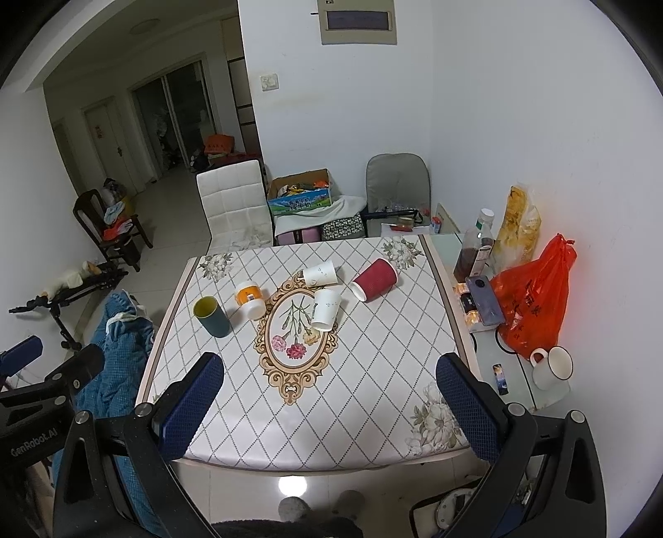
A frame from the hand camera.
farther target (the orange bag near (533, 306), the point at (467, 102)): The point at (467, 102)
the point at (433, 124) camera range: 118.9 cm
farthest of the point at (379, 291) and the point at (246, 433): The point at (379, 291)
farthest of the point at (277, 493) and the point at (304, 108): The point at (304, 108)
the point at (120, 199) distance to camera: 272.7 cm
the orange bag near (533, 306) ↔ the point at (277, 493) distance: 127.9 cm
